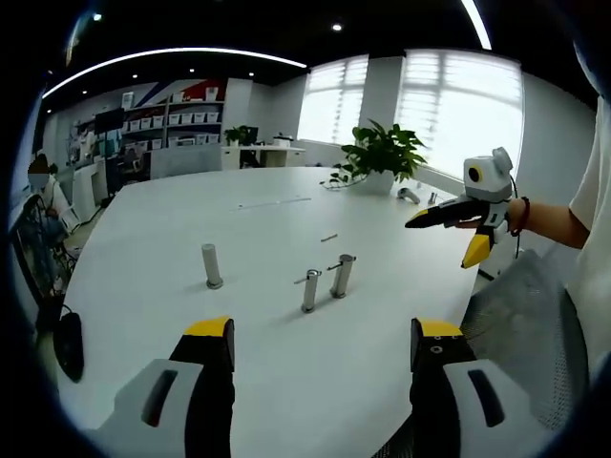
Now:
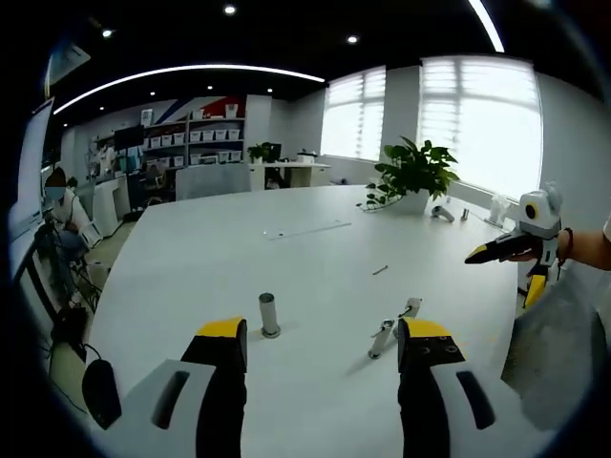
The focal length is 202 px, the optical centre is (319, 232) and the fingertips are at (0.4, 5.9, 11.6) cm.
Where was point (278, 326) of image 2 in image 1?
[220, 278]
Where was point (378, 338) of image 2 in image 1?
[306, 289]
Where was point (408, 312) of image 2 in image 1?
[339, 267]
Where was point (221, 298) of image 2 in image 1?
[179, 258]
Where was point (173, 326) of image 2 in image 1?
[137, 284]
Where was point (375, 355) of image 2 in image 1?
[308, 309]
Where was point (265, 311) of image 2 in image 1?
[208, 262]
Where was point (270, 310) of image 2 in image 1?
[212, 261]
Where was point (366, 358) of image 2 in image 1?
[299, 311]
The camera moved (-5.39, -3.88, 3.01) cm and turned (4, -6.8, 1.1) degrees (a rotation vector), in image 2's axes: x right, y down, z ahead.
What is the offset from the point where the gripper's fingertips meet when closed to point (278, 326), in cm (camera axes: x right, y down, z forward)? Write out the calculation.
In image 1: (220, 278)
Lens distortion: too large to triangulate
Estimated depth ≈ 25.0 cm
Right of the camera ≈ -5.7 cm
Down from the camera ≈ 12.8 cm
From the fingertips = (right, down, depth) - fingertips = (-5.7, 12.8, 25.0) - (0.4, 5.9, 11.6) = (-6.1, 6.9, 13.4) cm
Between the fingers? no
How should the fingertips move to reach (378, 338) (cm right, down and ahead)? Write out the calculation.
In image 1: (306, 289)
Lens distortion: too large to triangulate
Estimated depth ≈ 20.6 cm
Right of the camera ≈ 6.9 cm
Down from the camera ≈ 12.3 cm
From the fingertips = (right, down, depth) - fingertips = (6.9, 12.3, 20.6) - (0.4, 5.9, 11.6) = (6.5, 6.4, 9.0) cm
Between the fingers? no
